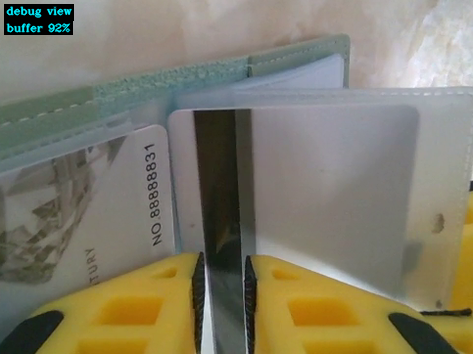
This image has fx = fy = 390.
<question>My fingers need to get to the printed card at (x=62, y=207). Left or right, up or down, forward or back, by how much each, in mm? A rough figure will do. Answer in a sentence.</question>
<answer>The arm brings its fingertips to the printed card at (x=62, y=207) by translating the gripper 30 mm to the left, 28 mm up and 12 mm back.</answer>
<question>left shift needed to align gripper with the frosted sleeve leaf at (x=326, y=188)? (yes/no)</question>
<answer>No.</answer>
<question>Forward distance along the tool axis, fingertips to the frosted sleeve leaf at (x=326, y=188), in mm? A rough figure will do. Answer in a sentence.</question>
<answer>Looking down the gripper's axis, the fingertips are behind the frosted sleeve leaf at (x=326, y=188) by 6 mm.</answer>
